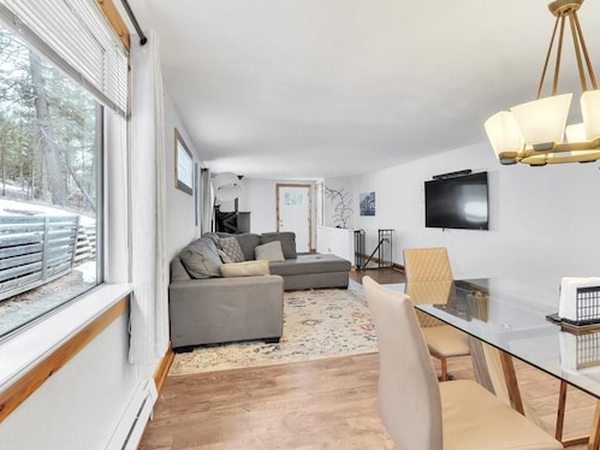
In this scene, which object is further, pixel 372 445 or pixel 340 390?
pixel 340 390

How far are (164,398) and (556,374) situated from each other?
216cm

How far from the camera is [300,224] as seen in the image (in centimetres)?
993

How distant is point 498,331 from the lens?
1.43 metres

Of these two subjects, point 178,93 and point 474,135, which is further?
point 474,135

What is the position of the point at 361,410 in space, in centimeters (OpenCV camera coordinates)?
(37, 109, 200)

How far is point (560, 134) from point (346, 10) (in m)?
1.07

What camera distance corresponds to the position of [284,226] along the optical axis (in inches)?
386

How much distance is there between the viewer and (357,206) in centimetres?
871

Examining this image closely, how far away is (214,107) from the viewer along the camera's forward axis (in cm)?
317

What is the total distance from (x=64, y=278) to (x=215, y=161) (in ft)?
17.0

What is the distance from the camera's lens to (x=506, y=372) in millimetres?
1435

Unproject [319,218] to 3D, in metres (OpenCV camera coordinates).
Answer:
(0.59, -0.19, 9.88)

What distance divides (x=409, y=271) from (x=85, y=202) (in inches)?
79.2

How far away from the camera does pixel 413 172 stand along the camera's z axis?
6139 millimetres

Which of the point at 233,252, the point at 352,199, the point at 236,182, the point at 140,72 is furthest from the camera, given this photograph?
the point at 352,199

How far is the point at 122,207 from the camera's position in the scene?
183 cm

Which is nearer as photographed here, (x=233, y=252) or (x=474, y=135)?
(x=474, y=135)

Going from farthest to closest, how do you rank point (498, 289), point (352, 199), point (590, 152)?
point (352, 199), point (498, 289), point (590, 152)

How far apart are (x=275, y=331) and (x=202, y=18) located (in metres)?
2.39

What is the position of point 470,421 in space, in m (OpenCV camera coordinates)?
(0.58, 0.67, 1.13)

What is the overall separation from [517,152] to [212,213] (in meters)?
5.69

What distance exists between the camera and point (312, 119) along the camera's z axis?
11.5 feet
